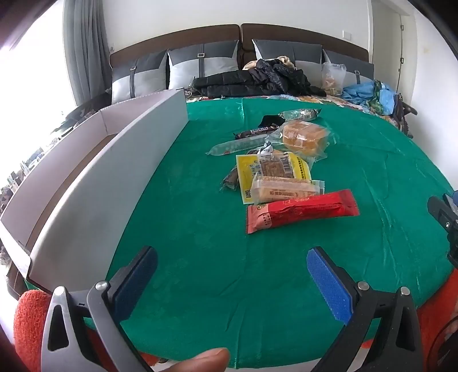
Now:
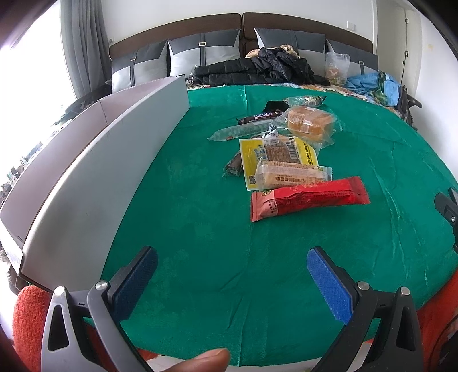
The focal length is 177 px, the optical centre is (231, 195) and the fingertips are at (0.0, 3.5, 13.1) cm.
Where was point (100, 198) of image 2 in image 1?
[105, 207]
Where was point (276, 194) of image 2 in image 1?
[270, 208]
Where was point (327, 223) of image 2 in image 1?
[318, 234]
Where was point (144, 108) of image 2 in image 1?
[146, 124]
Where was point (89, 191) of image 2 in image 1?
[95, 201]
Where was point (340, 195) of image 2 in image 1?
[330, 207]
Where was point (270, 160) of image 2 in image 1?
[265, 176]
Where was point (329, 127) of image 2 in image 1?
[322, 141]
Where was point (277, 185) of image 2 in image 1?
[271, 199]
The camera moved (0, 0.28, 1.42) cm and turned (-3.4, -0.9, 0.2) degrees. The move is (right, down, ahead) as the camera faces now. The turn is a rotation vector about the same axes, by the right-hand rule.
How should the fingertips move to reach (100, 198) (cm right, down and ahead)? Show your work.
Same point in image 1: (105, 207)
Lens distortion: too large to triangulate
Estimated depth ≈ 16.1 cm
Right of the camera ≈ -14.9 cm
Down from the camera ≈ 0.3 cm
Offset = (right, down, depth) − fingertips = (-14.9, 0.3, 16.1) − (0.0, 3.5, 13.1) = (-14.9, -3.2, 3.0) cm
Between the fingers? no
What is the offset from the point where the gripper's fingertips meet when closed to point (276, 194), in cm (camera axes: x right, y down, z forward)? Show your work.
Same point in image 1: (270, 208)
Lens distortion: small
With the camera's turn undone = (270, 208) rotated by (3.4, 0.9, -0.2) degrees = (273, 197)
Parallax in x = 273 − 276 = -3 px, too small to triangulate
Estimated depth ≈ 18.0 cm
Right of the camera = (x − centre x) × depth / focal length = (276 − 231) × 18.0 / 177 = 4.6 cm
Down from the camera = (y − centre y) × depth / focal length = (194 − 195) × 18.0 / 177 = -0.1 cm
Offset = (right, down, depth) − fingertips = (4.6, -0.1, 18.0) − (0.0, 3.5, 13.1) = (4.6, -3.6, 4.9) cm
Between the fingers? no
